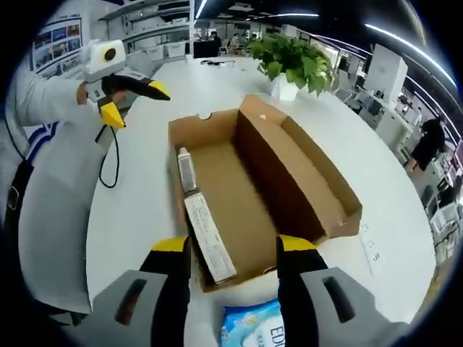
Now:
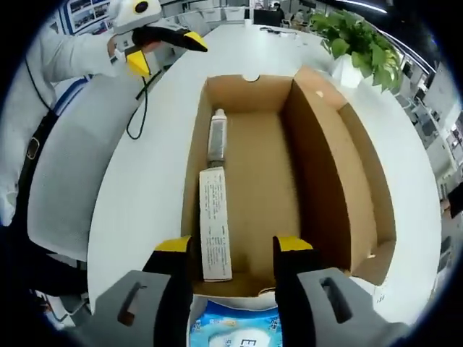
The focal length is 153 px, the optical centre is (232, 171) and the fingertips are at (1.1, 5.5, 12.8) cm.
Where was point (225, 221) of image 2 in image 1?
[216, 231]
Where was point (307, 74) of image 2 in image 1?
[249, 102]
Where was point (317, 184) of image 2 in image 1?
[277, 188]
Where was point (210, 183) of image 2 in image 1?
[195, 206]
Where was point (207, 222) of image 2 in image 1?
[202, 235]
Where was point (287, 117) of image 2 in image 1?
[239, 142]
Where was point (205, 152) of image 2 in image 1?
[181, 186]
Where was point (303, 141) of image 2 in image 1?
[256, 158]
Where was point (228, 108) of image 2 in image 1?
[190, 145]
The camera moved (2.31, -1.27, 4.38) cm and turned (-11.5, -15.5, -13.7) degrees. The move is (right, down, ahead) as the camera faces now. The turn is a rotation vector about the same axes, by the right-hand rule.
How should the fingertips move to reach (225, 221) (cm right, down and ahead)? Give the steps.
Same point in image 1: (216, 231)
Lens distortion: too large to triangulate
Estimated depth ≈ 14.0 cm
Right of the camera ≈ -0.7 cm
Down from the camera ≈ 4.8 cm
Offset = (right, down, depth) − fingertips = (-0.7, 4.8, 14.0) − (1.1, 5.5, 12.8) = (-1.8, -0.7, 1.2) cm
Between the fingers? maybe
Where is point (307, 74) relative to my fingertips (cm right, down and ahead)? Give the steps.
Same point in image 1: (249, 102)
Lens distortion: too large to triangulate
Estimated depth ≈ 20.6 cm
Right of the camera ≈ 13.2 cm
Down from the camera ≈ -17.2 cm
Offset = (right, down, depth) − fingertips = (13.2, -17.2, 20.6) − (1.1, 5.5, 12.8) = (12.1, -22.7, 7.8) cm
Between the fingers? no
